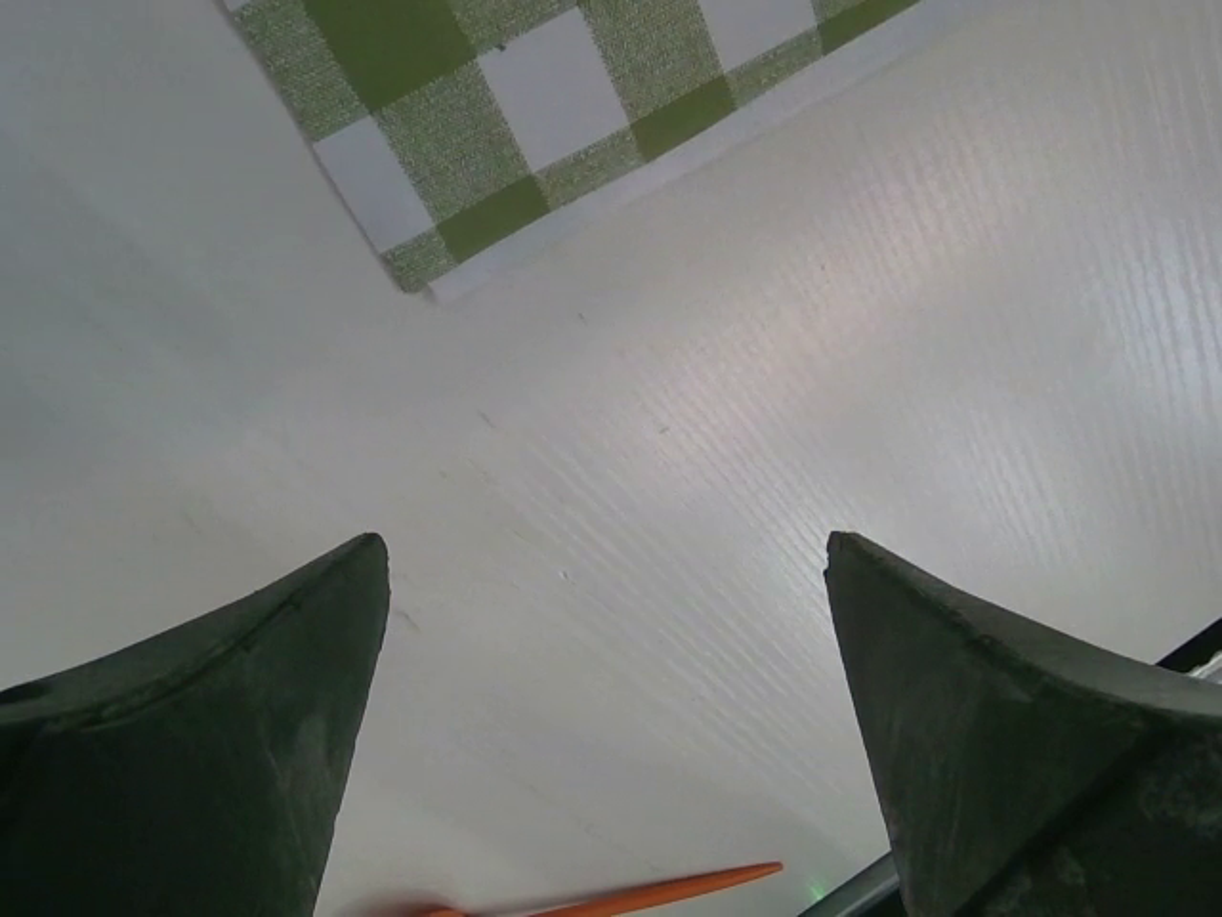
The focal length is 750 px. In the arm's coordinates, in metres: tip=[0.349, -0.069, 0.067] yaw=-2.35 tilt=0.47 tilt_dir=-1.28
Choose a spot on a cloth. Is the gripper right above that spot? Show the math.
Cloth: at (461, 119)
Where the gripper would land: (559, 440)
Offset right in the image: about -0.018 m
Offset up in the image: about 0.078 m
Image right, in the arm's axes = (cos(yaw), sin(yaw)) = (cos(-2.35), sin(-2.35)) = (-0.703, -0.711)
Image up, in the arm's axes = (-sin(yaw), cos(yaw)) = (0.711, -0.703)
Move = offset right * image right + offset up * image up = -0.018 * (-0.703, -0.711) + 0.078 * (0.711, -0.703) = (0.068, -0.042) m
New position = tip + move = (0.349, -0.069) + (0.068, -0.042) = (0.417, -0.111) m
Length of the move = sqrt(0.068^2 + (-0.042)^2) = 0.080 m
Lined up (within 0.02 m)? 0.080 >= 0.02, so no
